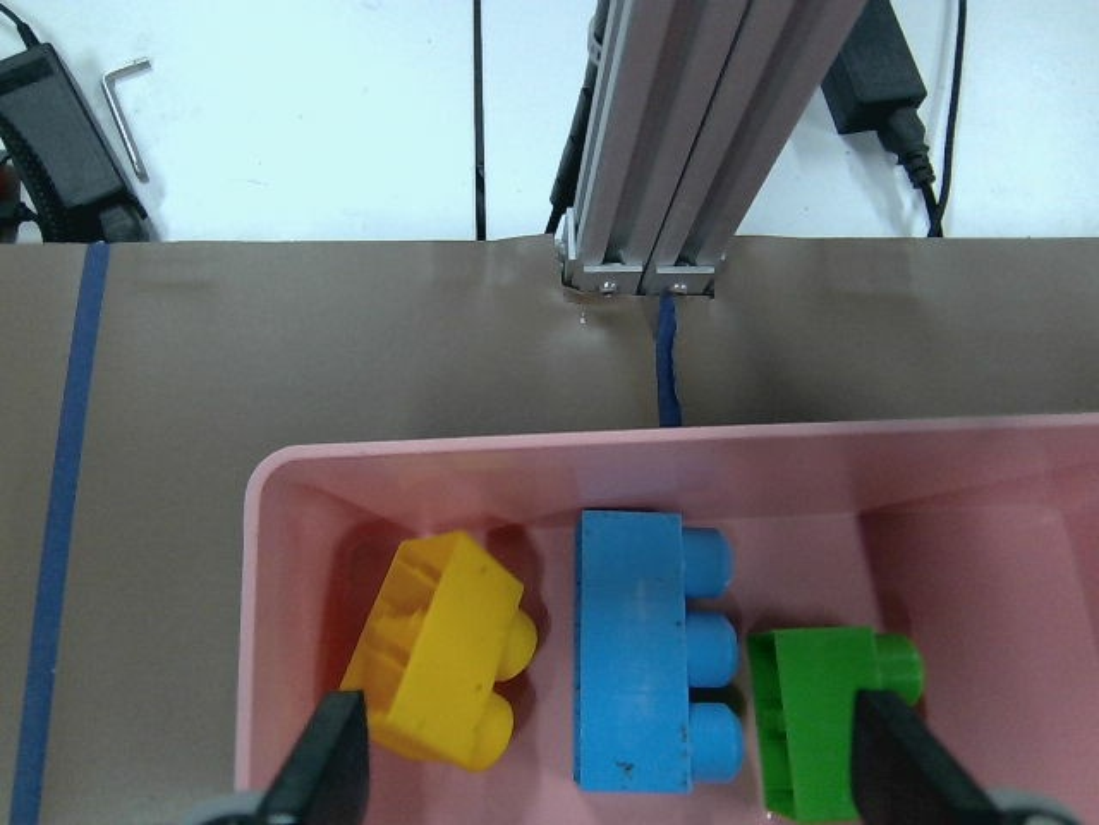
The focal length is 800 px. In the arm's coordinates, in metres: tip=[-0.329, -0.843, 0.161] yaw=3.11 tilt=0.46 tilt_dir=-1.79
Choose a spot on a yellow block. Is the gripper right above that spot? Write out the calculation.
Yellow block: pixel (449, 635)
Where the gripper would land: (558, 701)
Error right in the image: about -0.040 m
Error up in the image: about 0.022 m
Image right, in the arm's axes = (cos(yaw), sin(yaw)) = (cos(3.11), sin(3.11)) = (-1.000, 0.032)
Image up, in the arm's axes = (-sin(yaw), cos(yaw)) = (-0.032, -1.000)
Move = error right * image right + error up * image up = -0.040 * (-1.000, 0.032) + 0.022 * (-0.032, -1.000) = (0.039, -0.023) m
New position = tip + move = (-0.329, -0.843) + (0.039, -0.023) = (-0.290, -0.866) m
Distance to move = sqrt(0.039^2 + (-0.023)^2) = 0.045 m
Lined up (within 0.02 m)? 0.045 >= 0.02, so no
